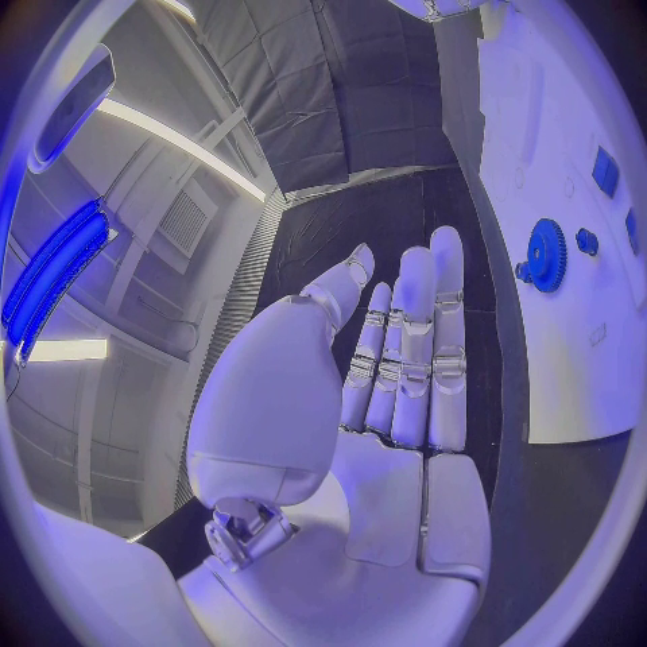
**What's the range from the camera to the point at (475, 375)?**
The point at (475, 375) sits about 53.9 cm away.

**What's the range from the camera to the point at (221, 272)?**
The point at (221, 272) sits about 157.9 cm away.

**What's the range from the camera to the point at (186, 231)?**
The point at (186, 231) sits about 140.4 cm away.

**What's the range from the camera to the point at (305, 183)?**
The point at (305, 183) sits about 122.7 cm away.

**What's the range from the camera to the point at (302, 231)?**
The point at (302, 231) sits about 116.1 cm away.

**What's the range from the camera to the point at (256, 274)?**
The point at (256, 274) sits about 123.4 cm away.

